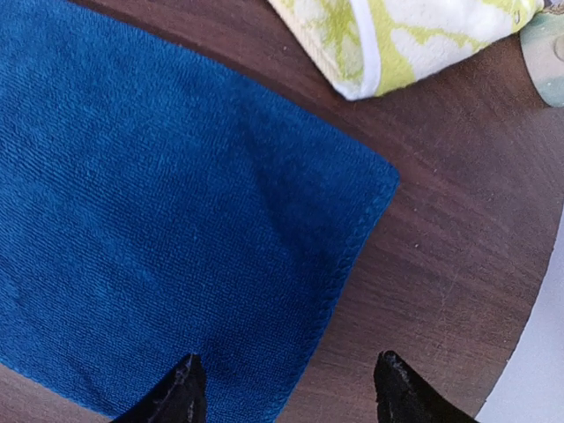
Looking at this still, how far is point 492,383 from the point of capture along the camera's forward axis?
0.16 metres

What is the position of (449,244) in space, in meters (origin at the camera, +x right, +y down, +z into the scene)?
(0.080, 0.017, 0.131)

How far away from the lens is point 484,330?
14.9cm

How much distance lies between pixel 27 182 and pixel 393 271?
14.7 centimetres

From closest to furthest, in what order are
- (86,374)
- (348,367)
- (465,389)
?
(86,374) → (348,367) → (465,389)

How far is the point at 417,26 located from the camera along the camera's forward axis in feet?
0.31

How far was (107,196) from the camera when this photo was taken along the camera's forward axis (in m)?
0.08

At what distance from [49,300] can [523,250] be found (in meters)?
0.25

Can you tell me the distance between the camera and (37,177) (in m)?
0.08

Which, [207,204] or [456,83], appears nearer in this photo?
[207,204]

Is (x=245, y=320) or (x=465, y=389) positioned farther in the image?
(x=465, y=389)

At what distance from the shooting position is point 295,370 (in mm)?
107

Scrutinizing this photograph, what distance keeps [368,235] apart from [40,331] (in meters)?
0.13

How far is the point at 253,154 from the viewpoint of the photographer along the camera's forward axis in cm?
9.7

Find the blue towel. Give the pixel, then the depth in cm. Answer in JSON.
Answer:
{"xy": [177, 195], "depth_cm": 9.1}

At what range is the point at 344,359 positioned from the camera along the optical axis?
12.0 cm

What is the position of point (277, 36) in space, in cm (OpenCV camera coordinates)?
(-0.3, -6.5, 10.0)

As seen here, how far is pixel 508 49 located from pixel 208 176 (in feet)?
0.66
